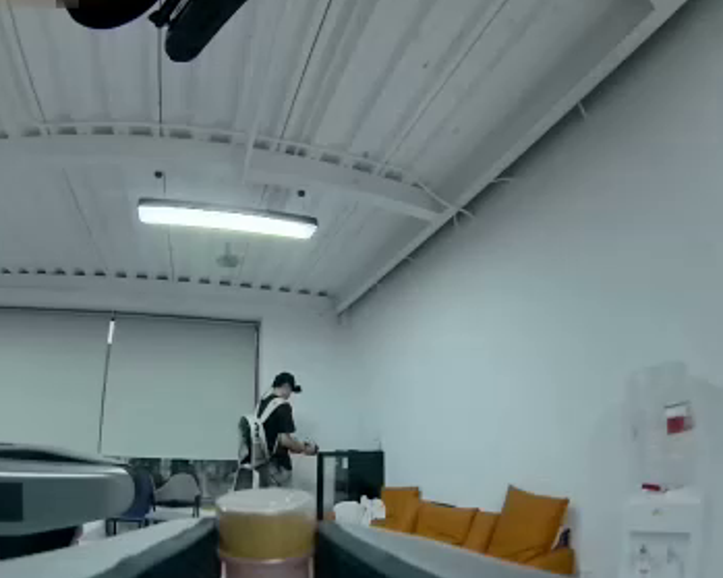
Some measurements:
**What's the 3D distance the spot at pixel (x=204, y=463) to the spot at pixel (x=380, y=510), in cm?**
209.0 cm

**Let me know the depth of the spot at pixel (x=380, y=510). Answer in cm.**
247.0 cm

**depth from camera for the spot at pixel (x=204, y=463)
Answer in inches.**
114.6 in

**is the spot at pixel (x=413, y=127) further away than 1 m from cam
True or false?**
true

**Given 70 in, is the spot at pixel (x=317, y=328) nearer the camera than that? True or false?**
false

